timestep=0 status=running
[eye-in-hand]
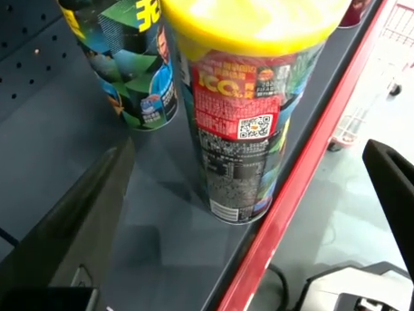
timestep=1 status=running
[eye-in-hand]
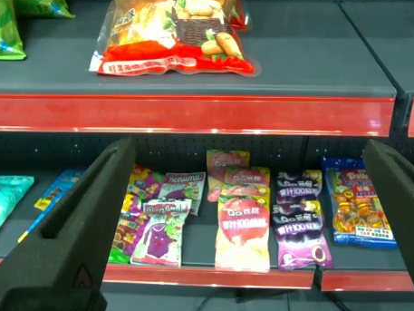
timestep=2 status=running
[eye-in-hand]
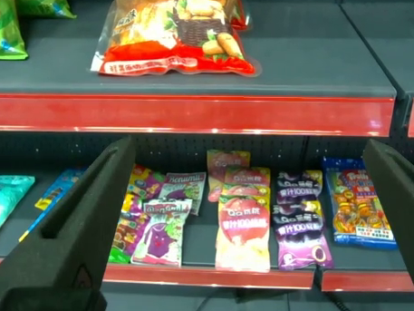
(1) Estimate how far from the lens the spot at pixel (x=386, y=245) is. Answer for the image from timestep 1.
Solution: ~57.9 cm.
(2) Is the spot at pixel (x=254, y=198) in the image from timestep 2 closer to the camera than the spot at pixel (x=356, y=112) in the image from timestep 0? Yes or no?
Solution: Yes.
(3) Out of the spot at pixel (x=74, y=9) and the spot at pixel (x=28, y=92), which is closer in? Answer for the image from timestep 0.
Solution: The spot at pixel (x=74, y=9).
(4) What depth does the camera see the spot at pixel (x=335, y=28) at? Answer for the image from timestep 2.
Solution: ~42.0 cm.
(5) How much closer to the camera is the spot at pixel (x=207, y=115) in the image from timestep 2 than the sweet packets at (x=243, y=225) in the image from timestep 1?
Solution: 31.6 cm.
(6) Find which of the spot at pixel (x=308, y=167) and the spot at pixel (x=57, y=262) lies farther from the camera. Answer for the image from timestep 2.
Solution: The spot at pixel (x=308, y=167).
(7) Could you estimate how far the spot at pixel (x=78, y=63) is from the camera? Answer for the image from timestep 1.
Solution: ~36.8 cm.
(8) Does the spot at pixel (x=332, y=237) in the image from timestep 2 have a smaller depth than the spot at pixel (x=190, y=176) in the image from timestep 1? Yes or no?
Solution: Yes.
